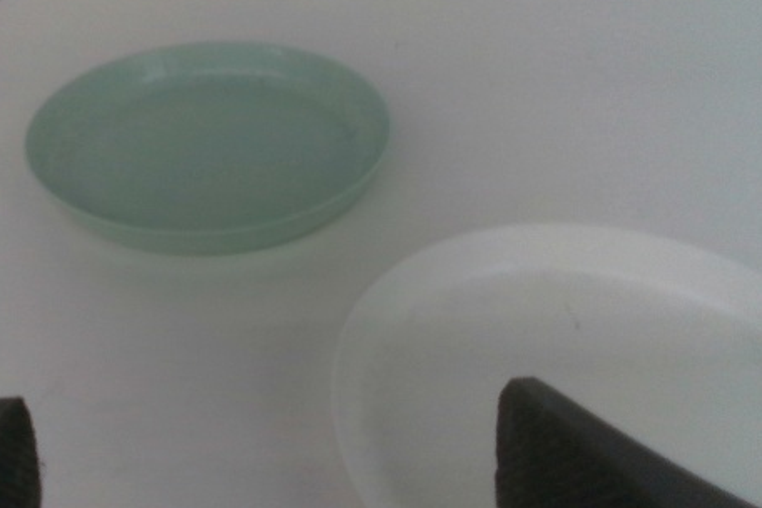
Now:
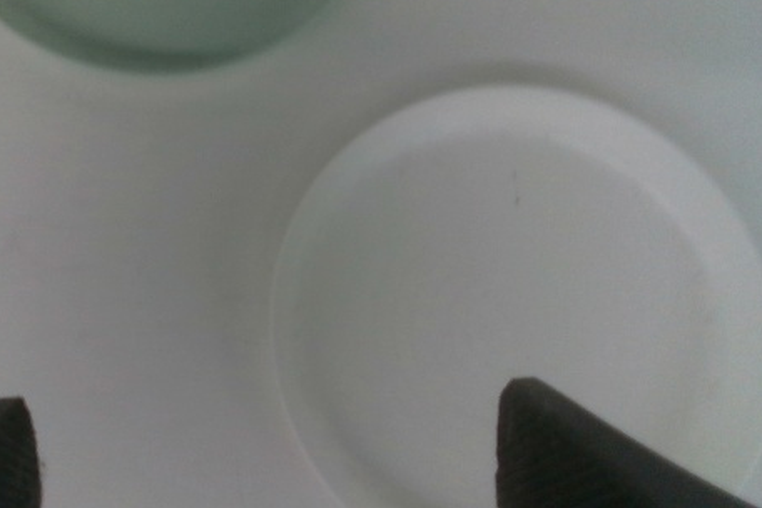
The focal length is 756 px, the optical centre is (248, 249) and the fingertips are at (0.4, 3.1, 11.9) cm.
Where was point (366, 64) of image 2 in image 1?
[399, 238]
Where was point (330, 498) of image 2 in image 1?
out of view
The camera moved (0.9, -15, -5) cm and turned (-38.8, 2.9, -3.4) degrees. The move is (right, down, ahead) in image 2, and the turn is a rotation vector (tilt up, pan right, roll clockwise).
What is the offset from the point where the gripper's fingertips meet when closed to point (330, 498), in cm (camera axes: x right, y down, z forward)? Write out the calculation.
In image 1: out of view, so can't triangulate
Estimated depth ~ 28.5 cm
Right of the camera = (x - centre x) * depth / focal length = (330 - 248) * 28.5 / 756 = 3.1 cm
Down from the camera = (y - centre y) * depth / focal length = (498 - 249) * 28.5 / 756 = 9.4 cm
Offset = (right, down, depth) - fingertips = (3.1, 9.4, 28.5) - (0.4, 3.1, 11.9) = (2.7, 6.3, 16.6) cm
Would the fingertips close on that exact spot? no
